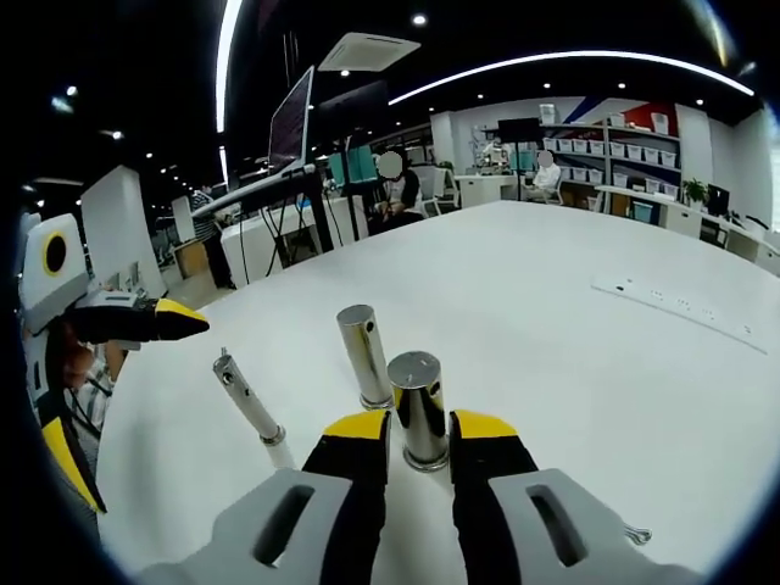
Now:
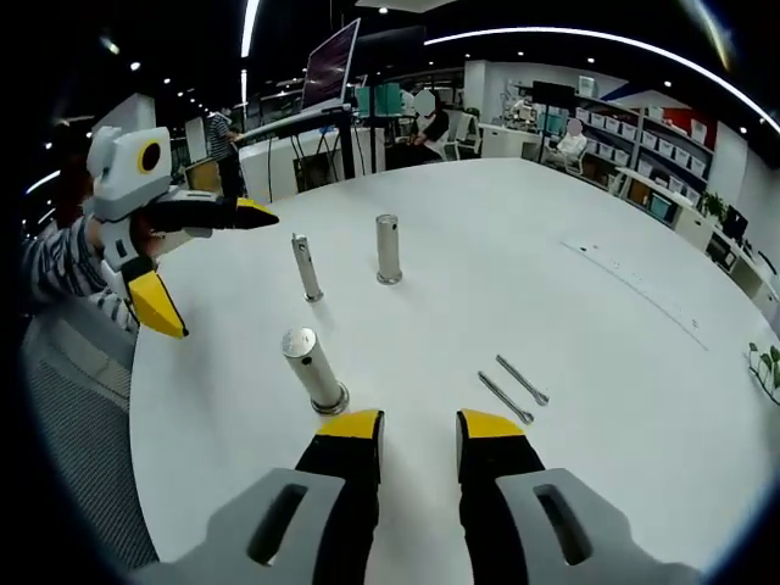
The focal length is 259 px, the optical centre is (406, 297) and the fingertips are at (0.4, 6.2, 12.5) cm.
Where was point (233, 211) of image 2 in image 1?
[153, 318]
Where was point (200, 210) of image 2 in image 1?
[120, 317]
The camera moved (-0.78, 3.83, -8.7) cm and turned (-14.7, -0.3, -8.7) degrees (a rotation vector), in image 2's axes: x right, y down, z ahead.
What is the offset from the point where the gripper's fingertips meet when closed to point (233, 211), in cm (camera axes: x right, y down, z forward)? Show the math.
Match in image 1: (153, 318)
Lens distortion: too large to triangulate
Estimated depth ≈ 19.0 cm
Right of the camera ≈ -16.0 cm
Down from the camera ≈ -8.0 cm
Offset = (right, down, depth) - fingertips = (-16.0, -8.0, 19.0) - (0.4, 6.2, 12.5) = (-16.4, -14.2, 6.5) cm
Between the fingers? no
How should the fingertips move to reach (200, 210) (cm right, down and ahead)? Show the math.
Match in image 1: (120, 317)
Lens distortion: too large to triangulate
Estimated depth ≈ 16.9 cm
Right of the camera ≈ -18.7 cm
Down from the camera ≈ -8.0 cm
Offset = (right, down, depth) - fingertips = (-18.7, -8.0, 16.9) - (0.4, 6.2, 12.5) = (-19.1, -14.2, 4.4) cm
Between the fingers? no
